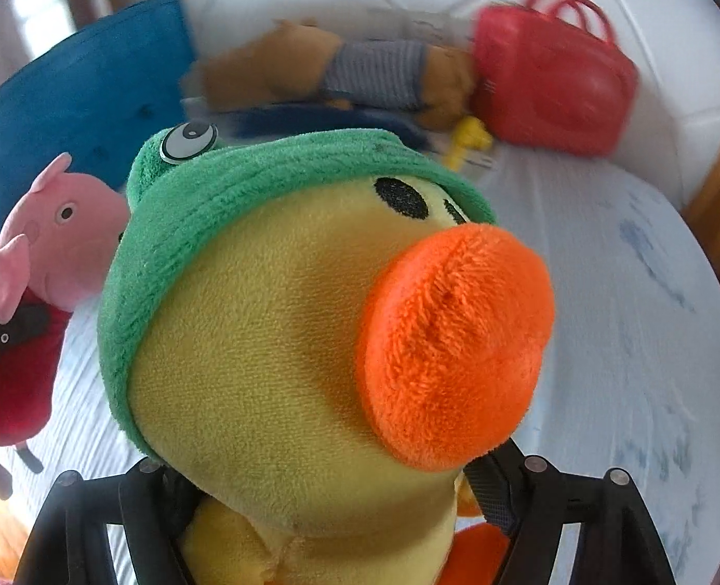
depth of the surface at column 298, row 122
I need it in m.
0.456
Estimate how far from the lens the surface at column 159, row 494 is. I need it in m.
0.058
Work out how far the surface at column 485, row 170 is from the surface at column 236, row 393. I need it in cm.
45.7
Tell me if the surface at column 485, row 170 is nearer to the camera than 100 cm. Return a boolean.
true
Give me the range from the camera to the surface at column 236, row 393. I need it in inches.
2.0
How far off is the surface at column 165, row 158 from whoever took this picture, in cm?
7.1
